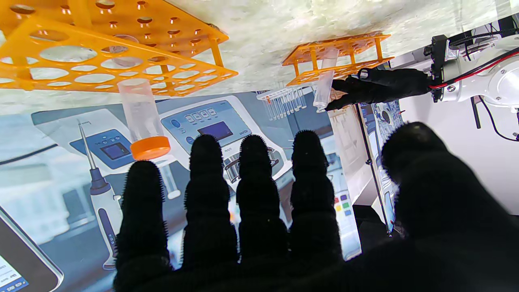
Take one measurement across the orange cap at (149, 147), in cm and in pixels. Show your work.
Actual size ≈ 2.0 cm
Edges: (147, 138), (153, 158)
Size in the image = √((153 − 147)² + (158 − 138)²) = 21 px
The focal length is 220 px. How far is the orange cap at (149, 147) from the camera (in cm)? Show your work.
Distance from the camera = focal length × actual size ÷ size in the image = 220 × 2.0 ÷ 21 = 21.0 cm
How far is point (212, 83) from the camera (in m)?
0.299
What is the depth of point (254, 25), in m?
0.285
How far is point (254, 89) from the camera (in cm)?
74.4
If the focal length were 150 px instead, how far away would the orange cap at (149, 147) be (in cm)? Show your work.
Distance from the camera = focal length × actual size ÷ size in the image = 150 × 2.0 ÷ 21 = 14.3 cm
